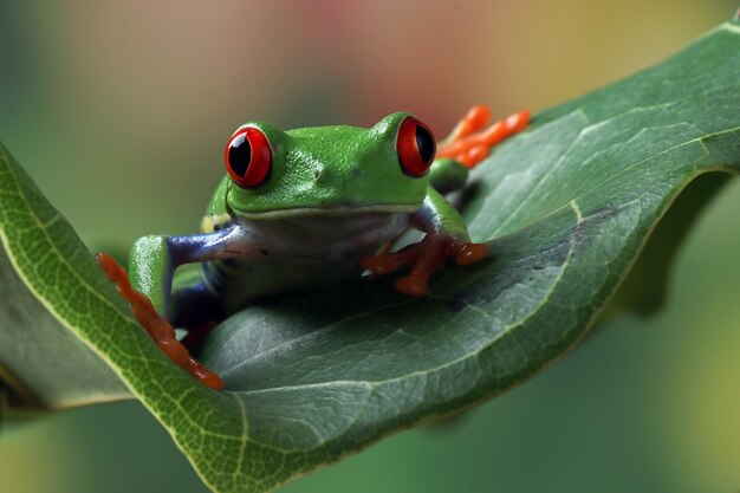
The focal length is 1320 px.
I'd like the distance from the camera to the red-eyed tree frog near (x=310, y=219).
12.1 cm
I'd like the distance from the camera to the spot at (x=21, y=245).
9.5 cm
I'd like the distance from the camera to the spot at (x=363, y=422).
9.7 cm
